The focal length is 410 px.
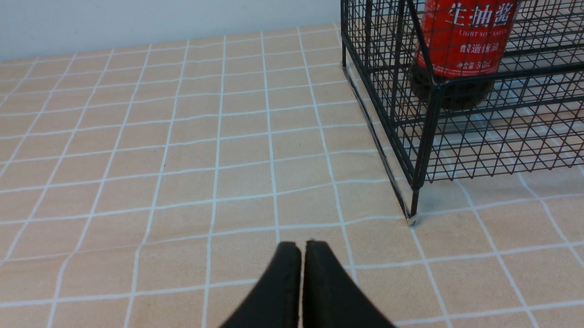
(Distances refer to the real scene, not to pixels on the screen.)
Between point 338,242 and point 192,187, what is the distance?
0.13m

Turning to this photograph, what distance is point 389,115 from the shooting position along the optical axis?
0.34 metres

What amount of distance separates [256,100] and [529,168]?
25.7 cm

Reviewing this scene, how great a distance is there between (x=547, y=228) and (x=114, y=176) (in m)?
0.34

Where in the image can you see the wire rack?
[424, 136]

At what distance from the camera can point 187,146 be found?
38.0 cm

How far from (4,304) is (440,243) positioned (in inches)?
11.37

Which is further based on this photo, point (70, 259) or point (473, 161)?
point (473, 161)

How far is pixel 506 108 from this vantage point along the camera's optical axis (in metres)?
0.30

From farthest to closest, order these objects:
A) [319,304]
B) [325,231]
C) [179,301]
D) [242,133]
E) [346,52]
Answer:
[346,52]
[242,133]
[325,231]
[179,301]
[319,304]

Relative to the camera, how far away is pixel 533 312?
0.24 m

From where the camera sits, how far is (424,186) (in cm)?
32.2

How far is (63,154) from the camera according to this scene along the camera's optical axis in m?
0.38

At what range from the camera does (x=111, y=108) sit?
43.2cm

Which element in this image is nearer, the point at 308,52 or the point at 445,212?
the point at 445,212

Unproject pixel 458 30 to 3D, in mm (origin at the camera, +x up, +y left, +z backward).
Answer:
(94, -111, -281)

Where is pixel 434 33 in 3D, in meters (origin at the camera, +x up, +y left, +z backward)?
(0.096, -0.099, -0.292)

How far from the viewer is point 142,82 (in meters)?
0.47
